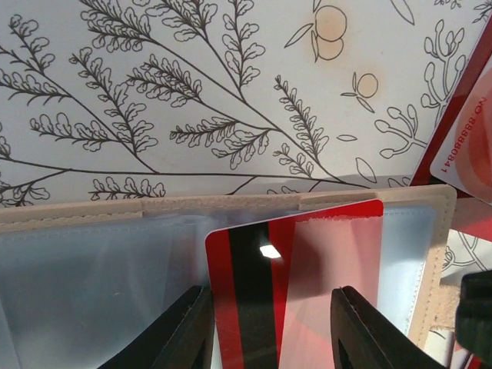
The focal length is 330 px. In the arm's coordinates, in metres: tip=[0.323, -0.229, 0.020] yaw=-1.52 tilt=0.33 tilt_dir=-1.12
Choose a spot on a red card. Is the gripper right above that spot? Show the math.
Red card: pixel (247, 261)
Spot straight below the gripper: (268, 293)
Gap right in the image: about -0.006 m
Gap up in the image: about 0.012 m
Image right, in the arm's axes = (cos(yaw), sin(yaw)) = (cos(-1.52), sin(-1.52)) = (0.051, -0.999)
Image up, in the arm's axes = (-sin(yaw), cos(yaw)) = (0.999, 0.051)
Move = gap right * image right + gap up * image up = -0.006 * (0.051, -0.999) + 0.012 * (0.999, 0.051) = (0.012, 0.007) m
New position = tip + move = (0.323, -0.229) + (0.012, 0.007) = (0.335, -0.222) m
Distance to move = sqrt(0.012^2 + 0.007^2) = 0.014 m
Lined up (within 0.02 m)? 0.014 < 0.02, so yes
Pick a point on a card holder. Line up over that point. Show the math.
Card holder: pixel (55, 215)
Spot straight below the gripper: (268, 293)
Gap right in the image: about -0.054 m
Gap up in the image: about 0.030 m
Image right, in the arm's axes = (cos(yaw), sin(yaw)) = (cos(-1.52), sin(-1.52)) = (0.051, -0.999)
Image up, in the arm's axes = (-sin(yaw), cos(yaw)) = (0.999, 0.051)
Move = gap right * image right + gap up * image up = -0.054 * (0.051, -0.999) + 0.030 * (0.999, 0.051) = (0.027, 0.055) m
New position = tip + move = (0.323, -0.229) + (0.027, 0.055) = (0.350, -0.174) m
Distance to move = sqrt(0.027^2 + 0.055^2) = 0.061 m
Lined up before moving (within 0.02 m)? 0.061 >= 0.02, so no
